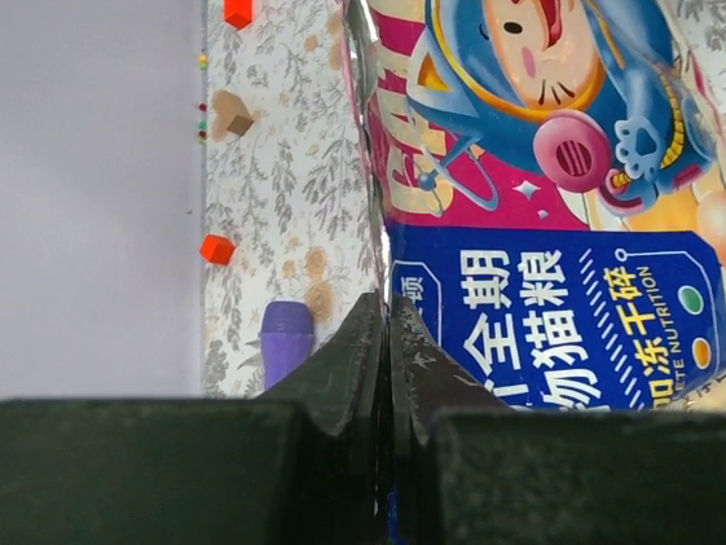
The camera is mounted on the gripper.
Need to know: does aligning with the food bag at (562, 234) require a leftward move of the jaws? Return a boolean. False
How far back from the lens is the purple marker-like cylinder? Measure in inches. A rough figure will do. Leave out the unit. 20
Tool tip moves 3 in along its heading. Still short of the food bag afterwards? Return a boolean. False
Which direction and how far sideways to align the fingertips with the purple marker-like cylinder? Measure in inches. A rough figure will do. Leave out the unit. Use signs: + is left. +4
